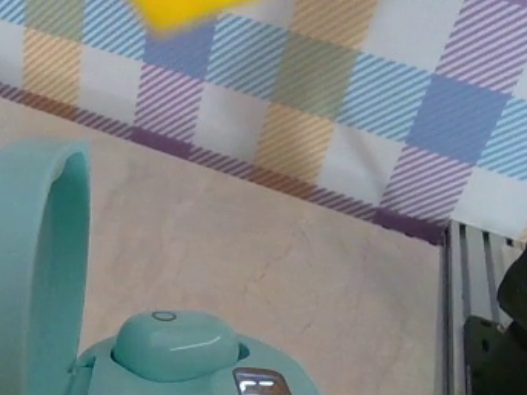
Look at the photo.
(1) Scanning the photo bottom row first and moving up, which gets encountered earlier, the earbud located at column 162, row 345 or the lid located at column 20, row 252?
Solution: the earbud
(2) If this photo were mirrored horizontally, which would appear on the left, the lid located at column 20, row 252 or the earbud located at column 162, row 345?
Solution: the earbud
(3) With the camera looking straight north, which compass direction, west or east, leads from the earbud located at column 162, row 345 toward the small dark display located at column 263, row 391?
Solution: east
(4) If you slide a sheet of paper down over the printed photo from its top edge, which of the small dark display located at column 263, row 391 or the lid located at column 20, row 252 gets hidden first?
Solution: the lid
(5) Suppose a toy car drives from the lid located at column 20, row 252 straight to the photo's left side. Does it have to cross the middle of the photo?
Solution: no
